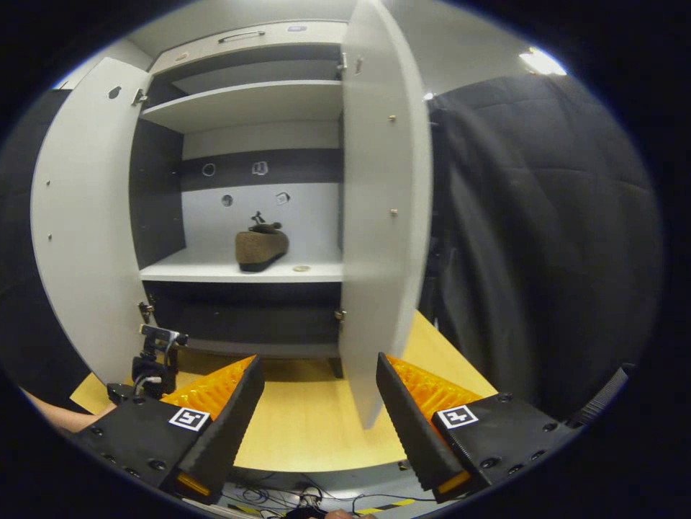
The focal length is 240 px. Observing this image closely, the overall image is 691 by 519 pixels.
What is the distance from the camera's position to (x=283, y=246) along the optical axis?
0.56m

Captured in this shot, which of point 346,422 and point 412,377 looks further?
point 346,422

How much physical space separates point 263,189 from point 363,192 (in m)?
0.46

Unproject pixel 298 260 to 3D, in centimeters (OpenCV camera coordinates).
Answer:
(-11.0, 0.3, 52.7)

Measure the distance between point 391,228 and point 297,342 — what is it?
16.33 inches

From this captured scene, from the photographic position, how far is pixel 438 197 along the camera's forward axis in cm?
112.8

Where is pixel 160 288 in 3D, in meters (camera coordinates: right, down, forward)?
(-0.467, 0.083, 0.438)

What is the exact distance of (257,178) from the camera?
60.6cm

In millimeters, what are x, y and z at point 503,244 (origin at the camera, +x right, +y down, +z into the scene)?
(655, -72, 778)

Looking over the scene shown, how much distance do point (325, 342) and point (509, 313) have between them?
73.7 cm

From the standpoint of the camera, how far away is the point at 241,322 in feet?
1.80

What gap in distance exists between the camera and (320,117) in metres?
0.56

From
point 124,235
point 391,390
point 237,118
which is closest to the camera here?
point 391,390

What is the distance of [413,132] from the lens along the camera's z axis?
0.443 feet

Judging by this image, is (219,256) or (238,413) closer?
(238,413)

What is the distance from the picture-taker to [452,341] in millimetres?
974

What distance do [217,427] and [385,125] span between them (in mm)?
266

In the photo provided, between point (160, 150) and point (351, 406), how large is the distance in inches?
34.81

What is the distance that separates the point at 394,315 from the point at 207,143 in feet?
2.44

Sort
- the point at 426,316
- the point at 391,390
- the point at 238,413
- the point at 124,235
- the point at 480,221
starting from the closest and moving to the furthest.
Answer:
the point at 238,413
the point at 391,390
the point at 124,235
the point at 480,221
the point at 426,316

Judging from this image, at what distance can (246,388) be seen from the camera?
9.7 centimetres

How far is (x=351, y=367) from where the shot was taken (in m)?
0.36

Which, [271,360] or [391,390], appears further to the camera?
[271,360]
